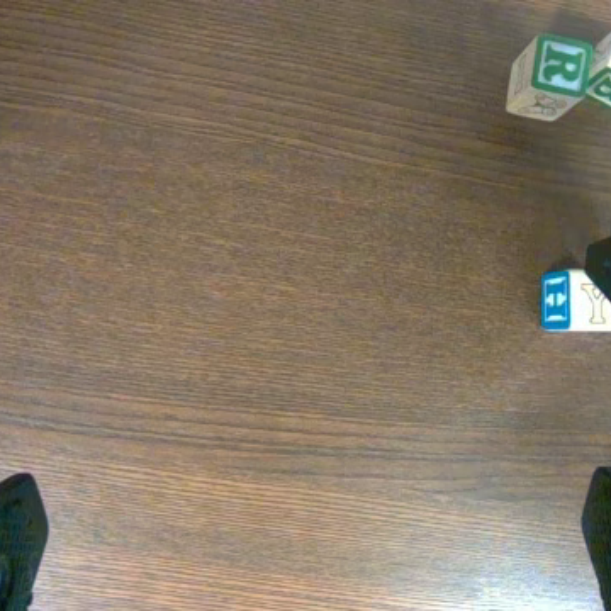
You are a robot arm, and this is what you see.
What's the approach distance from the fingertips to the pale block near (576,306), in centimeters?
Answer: Close to 17.4 cm.
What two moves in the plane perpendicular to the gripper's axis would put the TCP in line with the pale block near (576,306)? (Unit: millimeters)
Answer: The gripper should go 128 mm right and 47 mm down.
